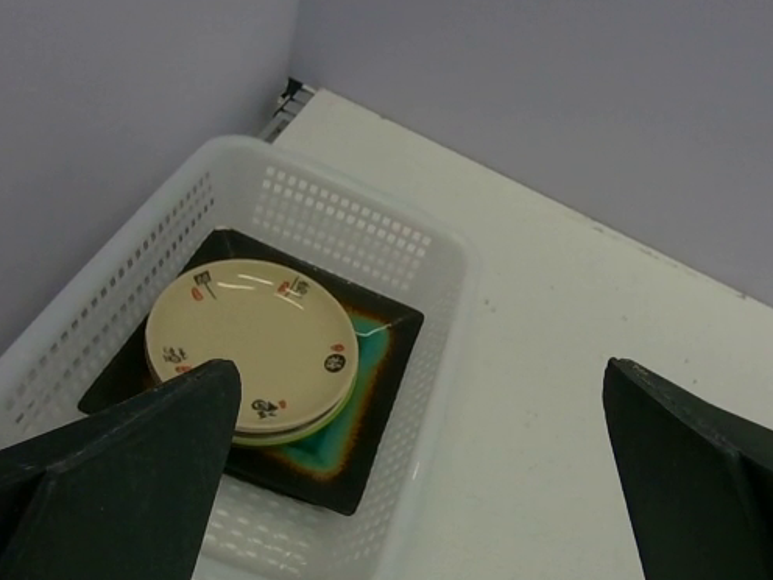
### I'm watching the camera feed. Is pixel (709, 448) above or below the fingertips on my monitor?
Below.

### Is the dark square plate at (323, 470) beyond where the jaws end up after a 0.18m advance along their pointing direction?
No.

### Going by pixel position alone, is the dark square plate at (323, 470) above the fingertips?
No.

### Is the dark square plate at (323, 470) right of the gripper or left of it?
Left.

